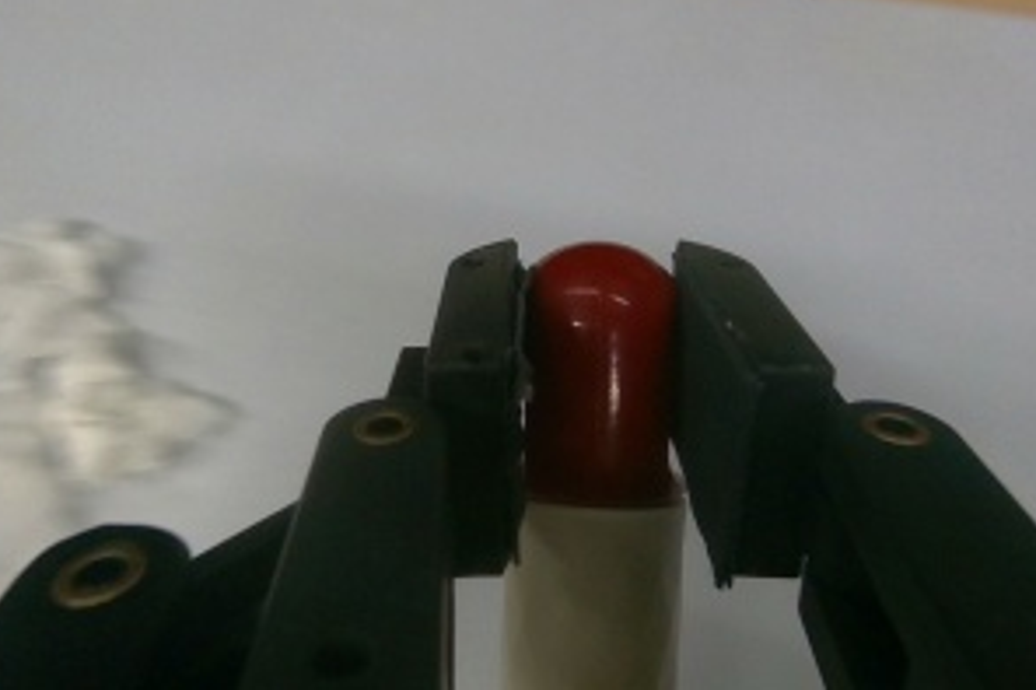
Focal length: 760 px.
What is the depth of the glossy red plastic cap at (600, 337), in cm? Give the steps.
Actual span ≈ 3.2 cm
Edges: (600, 243), (600, 506)
Span in pixels = 506 - 243 = 263 px
Depth = focal length × actual span / span in pixels = 760 × 3.2 / 263 = 9.2 cm
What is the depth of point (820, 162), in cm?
21.3
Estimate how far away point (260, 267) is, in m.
0.210
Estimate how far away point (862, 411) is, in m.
0.073
